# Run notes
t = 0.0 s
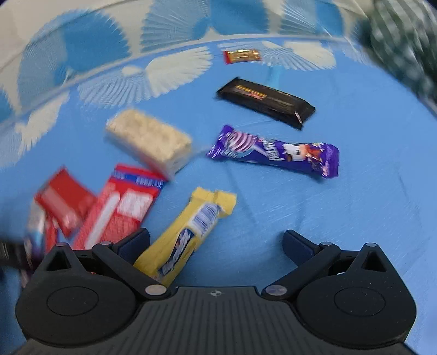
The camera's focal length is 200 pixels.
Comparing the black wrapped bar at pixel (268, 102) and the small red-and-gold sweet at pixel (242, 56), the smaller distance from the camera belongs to the black wrapped bar.
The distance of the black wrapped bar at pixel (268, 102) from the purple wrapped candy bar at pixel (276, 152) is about 0.083 m.
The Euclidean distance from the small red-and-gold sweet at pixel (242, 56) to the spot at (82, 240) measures 0.373 m.
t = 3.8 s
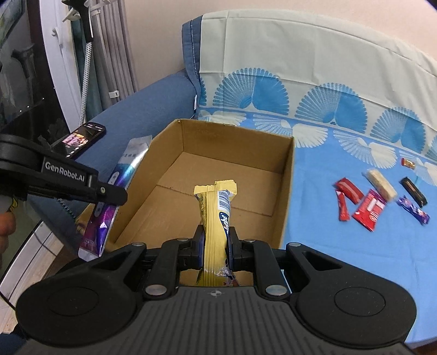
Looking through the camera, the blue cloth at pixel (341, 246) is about 0.343 m away.
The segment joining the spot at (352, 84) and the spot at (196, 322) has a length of 0.757 m.
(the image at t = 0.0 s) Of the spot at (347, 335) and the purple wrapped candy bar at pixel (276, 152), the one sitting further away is the purple wrapped candy bar at pixel (276, 152).
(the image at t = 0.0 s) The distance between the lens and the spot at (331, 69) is 0.305 m.
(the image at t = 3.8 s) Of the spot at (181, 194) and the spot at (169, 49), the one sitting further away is the spot at (169, 49).
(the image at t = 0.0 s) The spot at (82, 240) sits 0.144 m from the camera.
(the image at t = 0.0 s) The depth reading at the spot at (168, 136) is 0.179 m.
